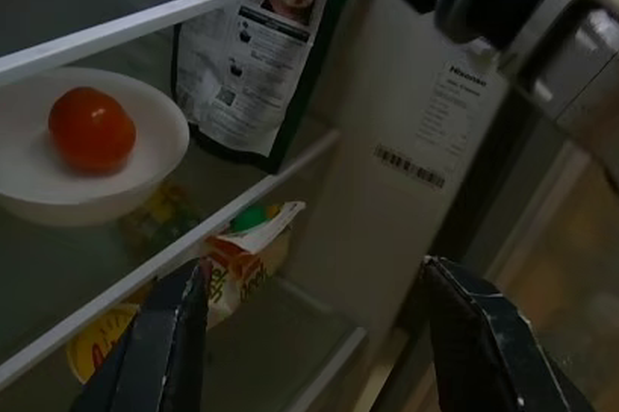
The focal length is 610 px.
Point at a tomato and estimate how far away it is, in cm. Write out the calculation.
Location: (93, 131)
Endpoints: (59, 99), (122, 162)
Size in the image = √((122 - 59)² + (162 - 99)²) = 89 px
Real size ≈ 6.3 cm
Distance from the camera = focal length × real size / size in the image = 610 × 6.3 / 89 = 43.2 cm
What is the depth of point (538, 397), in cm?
7.2
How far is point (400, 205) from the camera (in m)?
0.596
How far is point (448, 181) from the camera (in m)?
0.553
